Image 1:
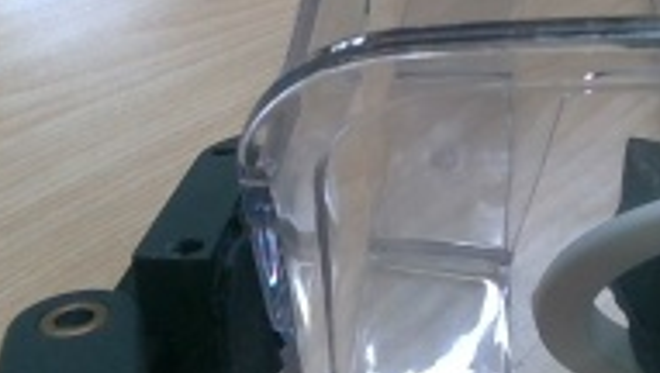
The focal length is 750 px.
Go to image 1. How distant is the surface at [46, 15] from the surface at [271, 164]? I'd say 236 mm.
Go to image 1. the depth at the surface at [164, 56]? 274 mm from the camera.
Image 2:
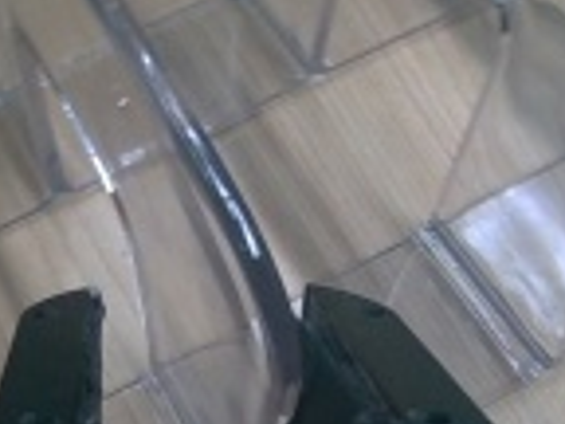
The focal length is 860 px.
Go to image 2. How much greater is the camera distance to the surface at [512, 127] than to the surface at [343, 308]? Just about 149 mm.
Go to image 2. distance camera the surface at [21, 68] The camera is 249 mm from the surface at [21, 68].
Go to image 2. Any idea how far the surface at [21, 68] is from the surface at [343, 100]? The distance is about 94 mm.
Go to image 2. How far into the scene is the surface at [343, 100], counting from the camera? I'd estimate 251 mm.
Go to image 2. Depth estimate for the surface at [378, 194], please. About 236 mm.
